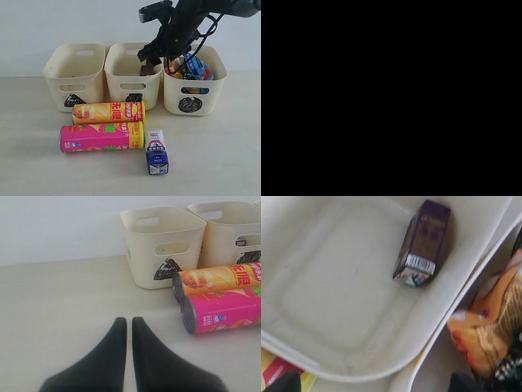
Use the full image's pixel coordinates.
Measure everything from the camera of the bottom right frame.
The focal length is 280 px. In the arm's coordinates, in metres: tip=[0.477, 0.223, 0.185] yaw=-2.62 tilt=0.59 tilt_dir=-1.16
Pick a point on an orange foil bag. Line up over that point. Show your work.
Orange foil bag: at (507, 322)
Spot straight below the gripper: (362, 383)
Error right in the picture ≈ 0.109 m
Error up in the picture ≈ 0.051 m
Picture right, in the arm's axes = (cos(yaw), sin(yaw)) = (cos(-2.62), sin(-2.62)) = (-0.867, -0.498)
Picture up, in the arm's axes = (-sin(yaw), cos(yaw)) = (0.498, -0.867)
Move = error right × picture right + error up × picture up = 0.109 × (-0.867, -0.498) + 0.051 × (0.498, -0.867) = (-0.069, -0.098) m
Goal = tip + move = (0.477, 0.223) + (-0.069, -0.098) = (0.408, 0.125) m
Distance to move = √((-0.069)² + (-0.098)²) = 0.120 m
Lined up before the move (within 0.02 m)? 0.120 ≥ 0.02, so no
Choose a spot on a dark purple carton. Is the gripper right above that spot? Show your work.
Dark purple carton: at (422, 244)
Spot straight below the gripper: (362, 383)
Error right in the picture ≈ 0.058 m
Error up in the picture ≈ 0.144 m
Picture right, in the arm's axes = (cos(yaw), sin(yaw)) = (cos(-2.62), sin(-2.62)) = (-0.867, -0.498)
Picture up, in the arm's axes = (-sin(yaw), cos(yaw)) = (0.498, -0.867)
Move = error right × picture right + error up × picture up = 0.058 × (-0.867, -0.498) + 0.144 × (0.498, -0.867) = (0.021, -0.154) m
Goal = tip + move = (0.477, 0.223) + (0.021, -0.154) = (0.498, 0.069) m
Distance to move = √(0.021² + (-0.154)²) = 0.155 m
Lined up (within 0.02 m)? 0.155 ≥ 0.02, so no
